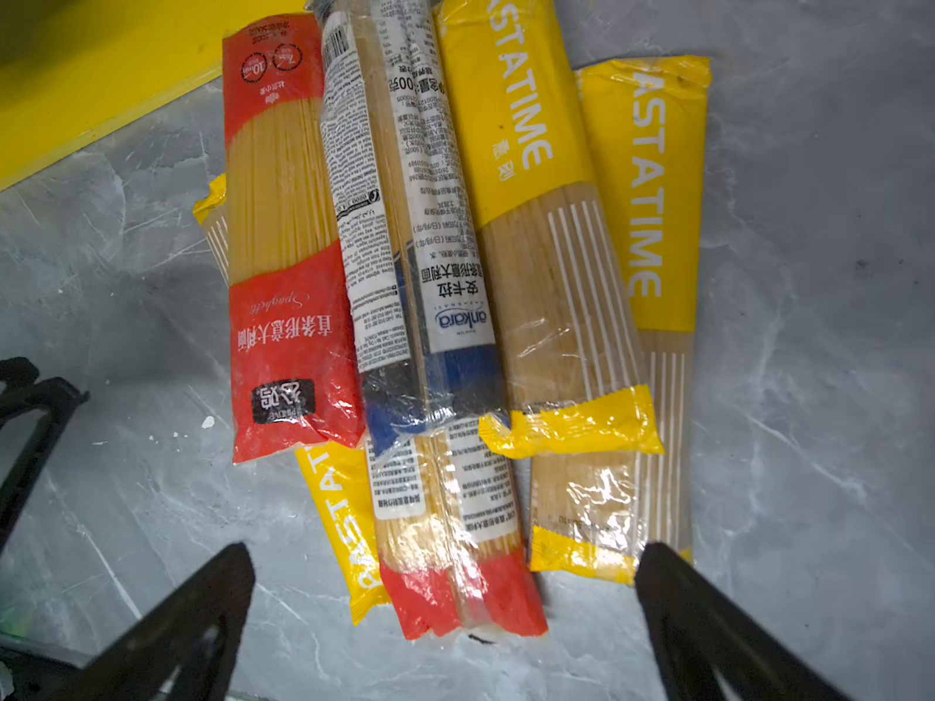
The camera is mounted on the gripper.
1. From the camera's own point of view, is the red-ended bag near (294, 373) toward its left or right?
left
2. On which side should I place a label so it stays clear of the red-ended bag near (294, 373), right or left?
right
